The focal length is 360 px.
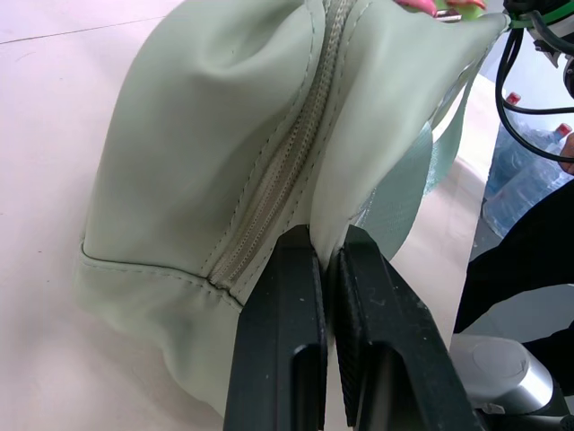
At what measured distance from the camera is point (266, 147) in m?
0.093

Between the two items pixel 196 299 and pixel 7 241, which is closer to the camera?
pixel 196 299

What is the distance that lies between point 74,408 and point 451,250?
0.273 m

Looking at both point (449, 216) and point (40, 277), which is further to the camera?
point (449, 216)

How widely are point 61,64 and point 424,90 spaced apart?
0.929ft

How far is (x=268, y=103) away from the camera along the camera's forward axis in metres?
0.084

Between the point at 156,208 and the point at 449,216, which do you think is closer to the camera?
the point at 156,208

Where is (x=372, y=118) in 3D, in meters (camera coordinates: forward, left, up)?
(0.077, -0.018, 0.021)

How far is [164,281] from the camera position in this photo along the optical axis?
11.3cm

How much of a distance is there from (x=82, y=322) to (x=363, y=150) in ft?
0.485

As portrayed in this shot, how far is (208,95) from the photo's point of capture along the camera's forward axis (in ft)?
0.273

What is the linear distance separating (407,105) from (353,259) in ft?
0.119

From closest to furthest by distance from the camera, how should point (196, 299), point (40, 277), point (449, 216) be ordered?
1. point (196, 299)
2. point (40, 277)
3. point (449, 216)

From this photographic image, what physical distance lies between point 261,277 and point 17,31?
1.050 ft

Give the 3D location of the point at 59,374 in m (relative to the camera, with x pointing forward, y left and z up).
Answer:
(0.143, 0.094, -0.065)

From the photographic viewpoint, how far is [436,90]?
0.083 meters

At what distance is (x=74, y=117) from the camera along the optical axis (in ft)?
0.766

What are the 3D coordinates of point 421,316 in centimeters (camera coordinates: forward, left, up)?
(6.3, -2.4, -1.8)

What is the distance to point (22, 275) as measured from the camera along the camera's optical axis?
160 millimetres

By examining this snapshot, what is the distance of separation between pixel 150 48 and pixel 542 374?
1.478 feet

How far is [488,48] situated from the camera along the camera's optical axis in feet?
0.388

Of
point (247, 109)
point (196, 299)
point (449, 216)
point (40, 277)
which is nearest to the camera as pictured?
point (247, 109)

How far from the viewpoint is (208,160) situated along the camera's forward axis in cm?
9.3
